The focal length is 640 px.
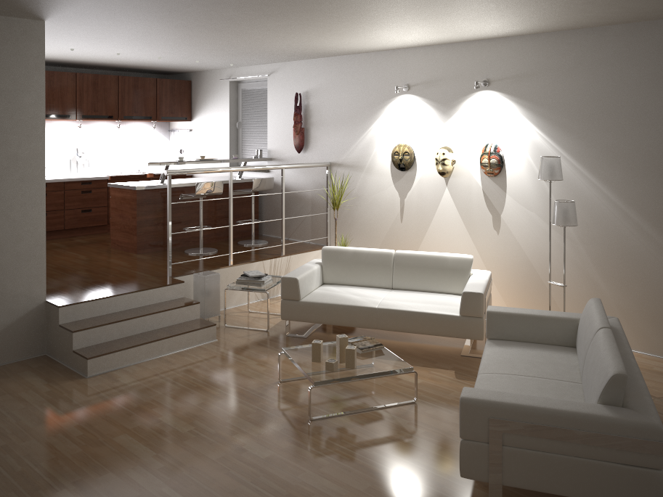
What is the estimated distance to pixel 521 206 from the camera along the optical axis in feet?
20.2

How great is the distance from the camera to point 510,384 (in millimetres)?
3914

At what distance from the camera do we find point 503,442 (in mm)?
3242

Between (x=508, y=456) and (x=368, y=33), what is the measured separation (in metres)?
3.92

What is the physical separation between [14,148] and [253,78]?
13.6ft

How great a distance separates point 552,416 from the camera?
3.15 meters

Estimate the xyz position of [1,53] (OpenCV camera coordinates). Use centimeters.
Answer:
(-264, -154, 485)

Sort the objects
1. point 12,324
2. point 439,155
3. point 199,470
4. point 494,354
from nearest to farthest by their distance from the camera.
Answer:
point 199,470
point 494,354
point 12,324
point 439,155

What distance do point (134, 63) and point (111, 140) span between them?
1604 millimetres

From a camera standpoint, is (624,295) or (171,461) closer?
(171,461)

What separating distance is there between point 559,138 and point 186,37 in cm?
366

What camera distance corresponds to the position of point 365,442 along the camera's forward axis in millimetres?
4083

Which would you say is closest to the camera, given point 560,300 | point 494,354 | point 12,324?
point 494,354

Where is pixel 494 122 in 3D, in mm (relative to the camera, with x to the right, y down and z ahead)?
(1621, -1241, 6208)

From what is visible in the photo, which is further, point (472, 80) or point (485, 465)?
point (472, 80)

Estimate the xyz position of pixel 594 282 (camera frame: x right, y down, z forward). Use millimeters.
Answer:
(2331, 291, 5813)

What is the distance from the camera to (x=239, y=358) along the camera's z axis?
547 centimetres

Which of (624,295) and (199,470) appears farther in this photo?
(624,295)

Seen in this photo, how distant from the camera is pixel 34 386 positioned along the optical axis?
4.89 metres

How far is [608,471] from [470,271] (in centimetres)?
295

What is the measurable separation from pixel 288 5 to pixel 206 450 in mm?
2992

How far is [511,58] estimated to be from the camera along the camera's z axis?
5978 mm

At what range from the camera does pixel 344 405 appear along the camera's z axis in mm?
4603
